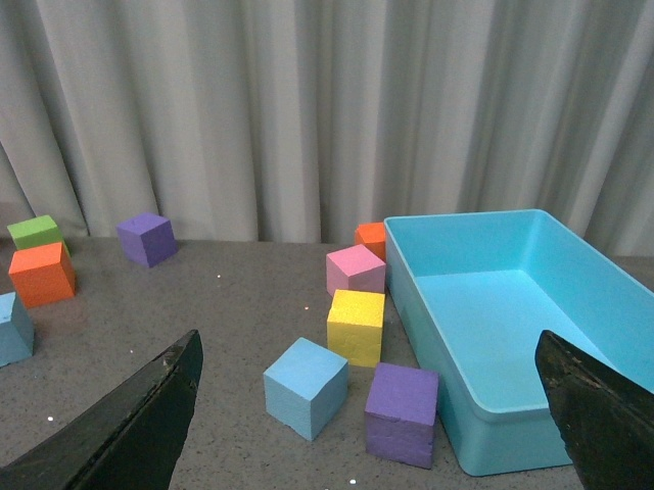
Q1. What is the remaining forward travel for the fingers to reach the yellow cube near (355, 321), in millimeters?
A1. About 259 millimeters

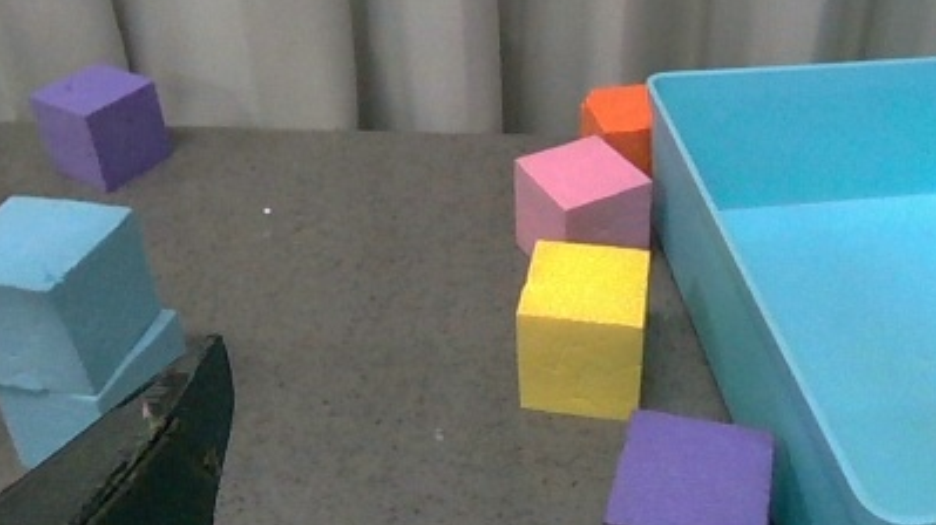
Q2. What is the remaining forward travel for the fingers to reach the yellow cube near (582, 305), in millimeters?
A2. About 262 millimeters

